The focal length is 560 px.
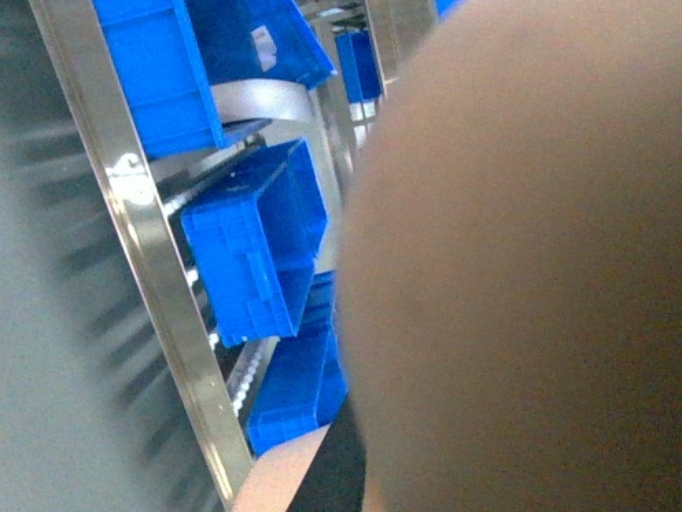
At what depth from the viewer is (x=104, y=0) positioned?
91.0 centimetres

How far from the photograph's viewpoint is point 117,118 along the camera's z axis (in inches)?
37.26

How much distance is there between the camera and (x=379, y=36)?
0.830 meters

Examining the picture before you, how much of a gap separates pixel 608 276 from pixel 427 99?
30 mm

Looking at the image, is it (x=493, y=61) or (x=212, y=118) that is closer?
(x=493, y=61)

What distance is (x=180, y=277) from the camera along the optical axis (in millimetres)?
1028

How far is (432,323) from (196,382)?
1.097 metres

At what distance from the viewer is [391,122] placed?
2.86 inches

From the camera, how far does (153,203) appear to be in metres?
0.982

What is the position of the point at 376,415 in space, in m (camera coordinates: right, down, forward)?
(0.005, 0.020, 0.071)

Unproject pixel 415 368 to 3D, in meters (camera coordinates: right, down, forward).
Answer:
(0.009, 0.013, 0.064)

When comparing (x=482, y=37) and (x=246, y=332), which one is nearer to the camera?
(x=482, y=37)

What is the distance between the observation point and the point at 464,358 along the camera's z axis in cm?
6.0

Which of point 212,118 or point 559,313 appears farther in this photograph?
point 212,118

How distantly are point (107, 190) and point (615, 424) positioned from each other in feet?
3.341

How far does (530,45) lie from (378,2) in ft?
2.769

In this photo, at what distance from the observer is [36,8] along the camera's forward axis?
89.6 cm

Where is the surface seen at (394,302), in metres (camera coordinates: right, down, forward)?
(0.006, 0.006, 0.066)

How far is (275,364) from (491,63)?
1434 millimetres

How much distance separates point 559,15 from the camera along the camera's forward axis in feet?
0.193
